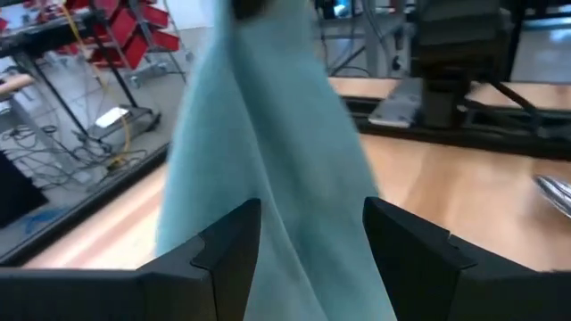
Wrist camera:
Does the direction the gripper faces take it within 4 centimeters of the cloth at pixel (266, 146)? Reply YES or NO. YES
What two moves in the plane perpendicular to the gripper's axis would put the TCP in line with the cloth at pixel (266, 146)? 1.9 centimeters to the left / 2.1 centimeters up
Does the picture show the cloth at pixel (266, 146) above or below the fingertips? above
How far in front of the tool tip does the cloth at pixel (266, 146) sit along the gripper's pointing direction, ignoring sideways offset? 1.7 centimeters
